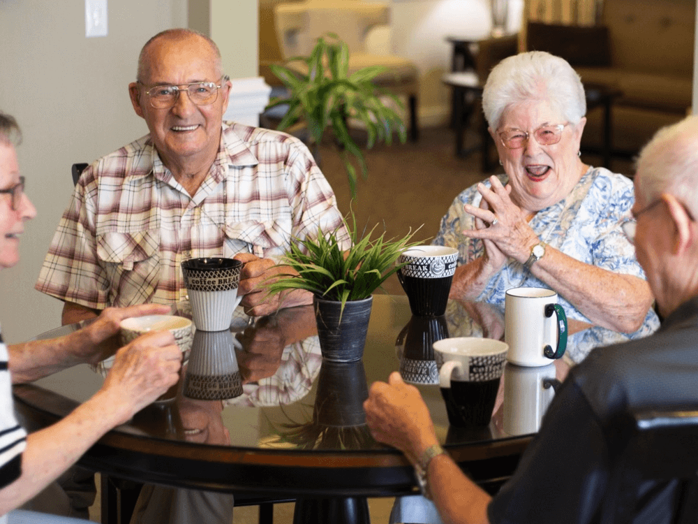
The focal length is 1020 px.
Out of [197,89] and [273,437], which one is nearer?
[273,437]

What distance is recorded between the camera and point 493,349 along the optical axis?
1464 millimetres

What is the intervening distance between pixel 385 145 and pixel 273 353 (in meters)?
6.69

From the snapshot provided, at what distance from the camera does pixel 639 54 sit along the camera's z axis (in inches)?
289

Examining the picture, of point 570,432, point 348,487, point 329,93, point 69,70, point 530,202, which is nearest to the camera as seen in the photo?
point 570,432

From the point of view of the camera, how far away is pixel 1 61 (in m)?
3.14

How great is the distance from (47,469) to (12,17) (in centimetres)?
223

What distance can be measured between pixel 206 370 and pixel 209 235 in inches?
27.0

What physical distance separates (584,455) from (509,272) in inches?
41.3

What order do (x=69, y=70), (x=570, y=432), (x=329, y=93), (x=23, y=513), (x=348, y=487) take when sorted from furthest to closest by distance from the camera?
(x=329, y=93)
(x=69, y=70)
(x=23, y=513)
(x=348, y=487)
(x=570, y=432)

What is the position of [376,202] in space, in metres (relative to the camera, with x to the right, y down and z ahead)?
(0.17, -0.37, 6.37)

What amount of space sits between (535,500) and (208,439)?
17.4 inches

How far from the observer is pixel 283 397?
4.94 feet

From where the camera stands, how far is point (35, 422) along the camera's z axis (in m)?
1.45

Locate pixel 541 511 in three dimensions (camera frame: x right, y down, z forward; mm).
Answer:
(209, 271, 1106)

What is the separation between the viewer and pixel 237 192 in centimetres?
230

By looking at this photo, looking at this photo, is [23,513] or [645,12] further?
[645,12]

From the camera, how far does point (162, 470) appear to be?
131 cm

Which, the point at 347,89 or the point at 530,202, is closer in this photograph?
the point at 530,202

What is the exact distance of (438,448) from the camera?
128 centimetres

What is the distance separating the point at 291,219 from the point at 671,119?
5.09 meters

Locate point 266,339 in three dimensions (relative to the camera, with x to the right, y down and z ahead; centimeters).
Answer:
(-15, 14, 182)

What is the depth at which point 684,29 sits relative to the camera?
700 centimetres
